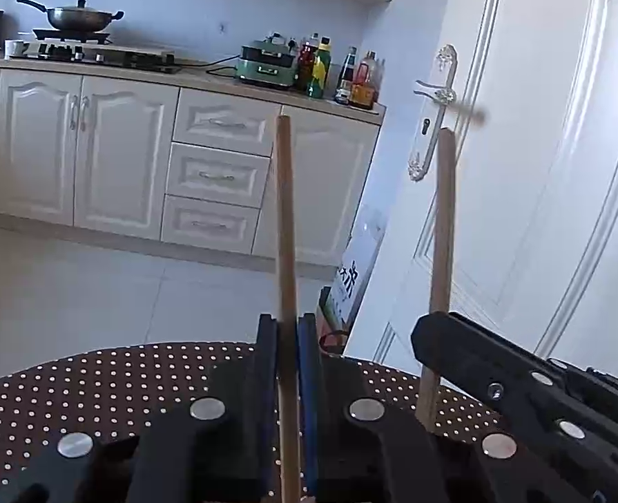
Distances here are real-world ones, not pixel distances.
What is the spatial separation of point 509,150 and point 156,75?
1.316m

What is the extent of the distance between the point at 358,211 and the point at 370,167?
0.612 feet

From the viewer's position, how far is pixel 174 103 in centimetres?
146.9

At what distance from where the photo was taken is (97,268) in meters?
1.534

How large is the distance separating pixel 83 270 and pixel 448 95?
143.0 cm

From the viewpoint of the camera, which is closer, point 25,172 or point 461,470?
point 461,470

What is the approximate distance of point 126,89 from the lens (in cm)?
141.2

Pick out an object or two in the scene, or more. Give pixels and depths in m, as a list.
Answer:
- upright wooden chopstick [286, 222]: 0.139 m
- white door [594, 208]: 0.401 m

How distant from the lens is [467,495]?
0.064 meters

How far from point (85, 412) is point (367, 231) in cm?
106.0

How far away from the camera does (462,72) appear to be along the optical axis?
622 millimetres

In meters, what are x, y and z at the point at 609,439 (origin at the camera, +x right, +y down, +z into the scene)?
(0.068, 0.043, 0.072)

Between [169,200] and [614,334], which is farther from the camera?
[169,200]

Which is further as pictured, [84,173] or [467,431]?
[84,173]

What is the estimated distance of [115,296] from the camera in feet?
4.642

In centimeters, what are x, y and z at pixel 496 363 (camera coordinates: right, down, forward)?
(5.4, 3.3, 11.3)

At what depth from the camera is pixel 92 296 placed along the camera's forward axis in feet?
4.528

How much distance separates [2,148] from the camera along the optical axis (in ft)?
4.628
